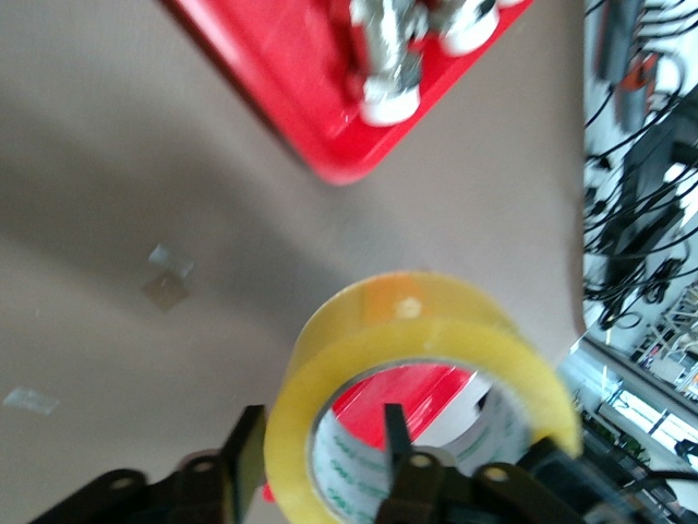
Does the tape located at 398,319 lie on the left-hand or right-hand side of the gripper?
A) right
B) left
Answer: A) right
